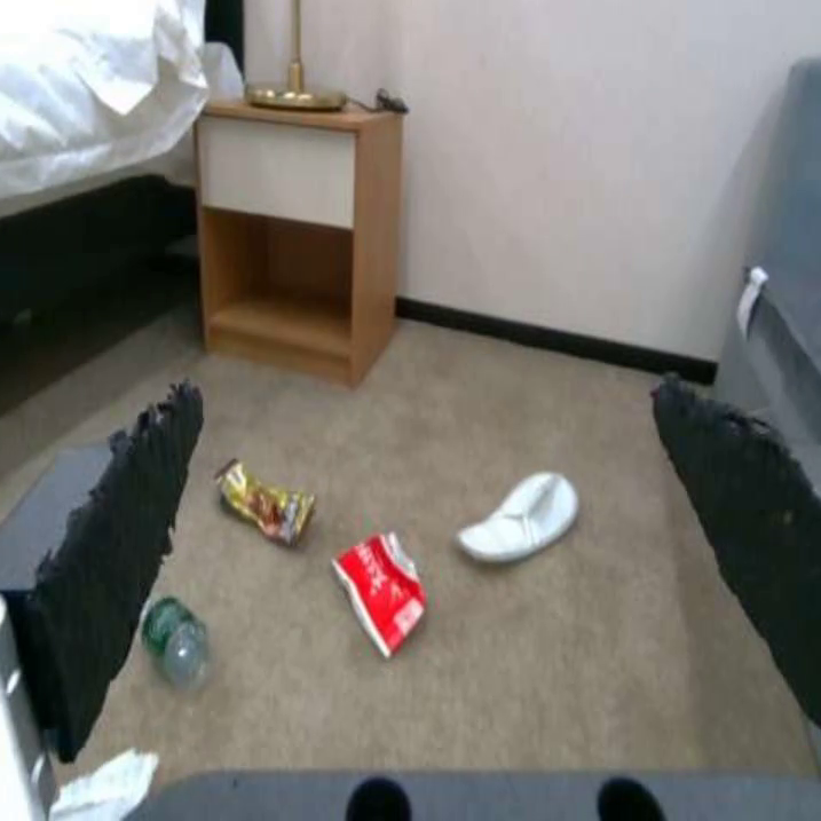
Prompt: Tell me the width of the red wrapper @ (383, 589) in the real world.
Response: ~96mm

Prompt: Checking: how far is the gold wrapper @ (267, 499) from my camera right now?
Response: ~922mm

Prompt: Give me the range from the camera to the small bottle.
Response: ~660mm

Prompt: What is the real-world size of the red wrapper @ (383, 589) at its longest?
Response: ~147mm

